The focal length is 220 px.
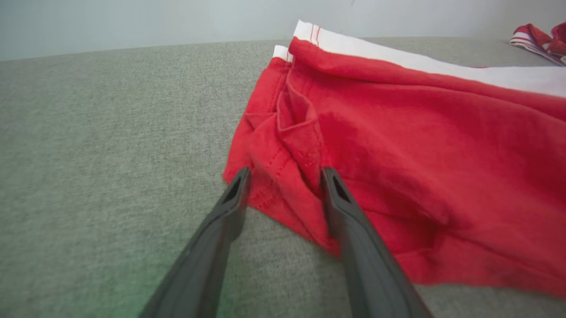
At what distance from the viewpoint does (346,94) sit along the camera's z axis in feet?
0.477

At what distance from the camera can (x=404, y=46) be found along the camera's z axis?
0.253 m
